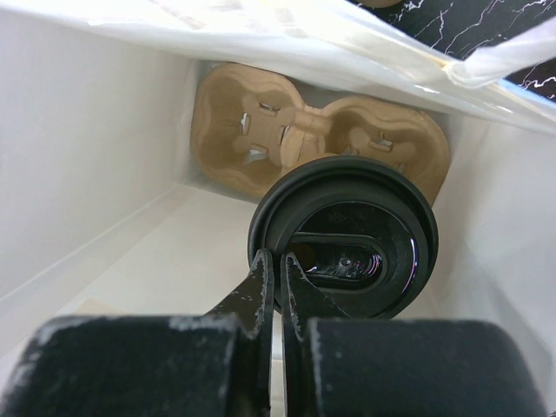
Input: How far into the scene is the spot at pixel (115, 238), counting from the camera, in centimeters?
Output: 21.8 centimeters
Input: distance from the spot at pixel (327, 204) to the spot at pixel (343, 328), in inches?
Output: 4.3 inches
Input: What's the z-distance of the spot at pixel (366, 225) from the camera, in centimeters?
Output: 14.8 centimeters
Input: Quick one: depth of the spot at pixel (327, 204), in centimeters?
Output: 14.2 centimeters
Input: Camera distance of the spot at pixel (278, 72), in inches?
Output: 10.5 inches
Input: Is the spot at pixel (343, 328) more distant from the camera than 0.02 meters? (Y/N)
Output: Y
